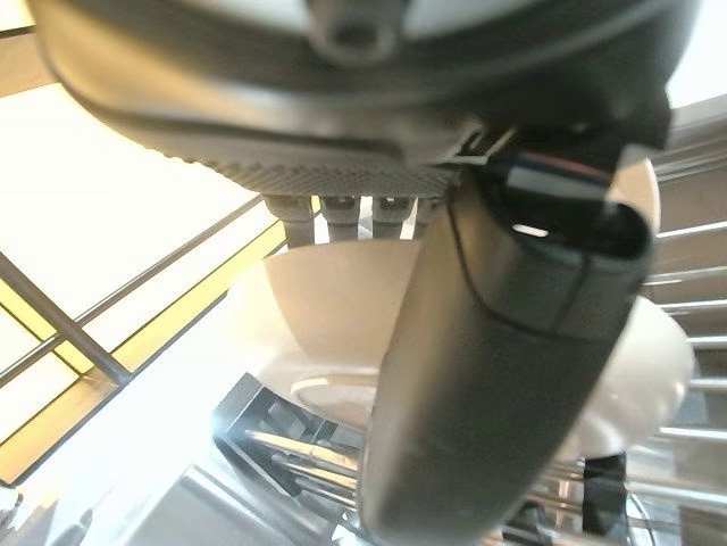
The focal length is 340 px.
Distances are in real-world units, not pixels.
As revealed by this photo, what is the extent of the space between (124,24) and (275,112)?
0.076 feet

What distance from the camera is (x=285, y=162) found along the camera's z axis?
7.3 cm

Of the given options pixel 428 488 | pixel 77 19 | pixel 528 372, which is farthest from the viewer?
pixel 428 488

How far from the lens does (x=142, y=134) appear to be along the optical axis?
0.07m

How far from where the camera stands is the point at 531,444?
7.8cm

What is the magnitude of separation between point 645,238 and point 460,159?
36 millimetres

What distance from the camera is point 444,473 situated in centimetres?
9.2

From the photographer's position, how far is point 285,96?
6.1 cm

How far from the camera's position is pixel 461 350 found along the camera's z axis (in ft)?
0.24

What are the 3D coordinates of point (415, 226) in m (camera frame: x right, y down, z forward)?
(0.011, -0.018, 0.105)

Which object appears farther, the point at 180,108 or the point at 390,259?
the point at 390,259

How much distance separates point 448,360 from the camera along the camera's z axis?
0.07 metres

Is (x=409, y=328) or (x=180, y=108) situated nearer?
(x=180, y=108)

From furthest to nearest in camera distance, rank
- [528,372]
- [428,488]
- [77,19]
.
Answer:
[428,488] > [528,372] > [77,19]

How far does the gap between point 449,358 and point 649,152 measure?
2.11 inches

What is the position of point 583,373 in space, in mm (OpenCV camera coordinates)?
(39, 17, 66)

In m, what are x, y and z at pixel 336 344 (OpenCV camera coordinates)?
(-0.015, 0.019, 0.114)

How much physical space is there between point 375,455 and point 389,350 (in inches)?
1.29

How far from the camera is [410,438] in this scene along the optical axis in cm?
9.0

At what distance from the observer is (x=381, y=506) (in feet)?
0.36

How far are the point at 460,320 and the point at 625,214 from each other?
3.6cm

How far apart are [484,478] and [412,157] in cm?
8.0

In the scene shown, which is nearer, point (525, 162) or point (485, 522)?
point (525, 162)
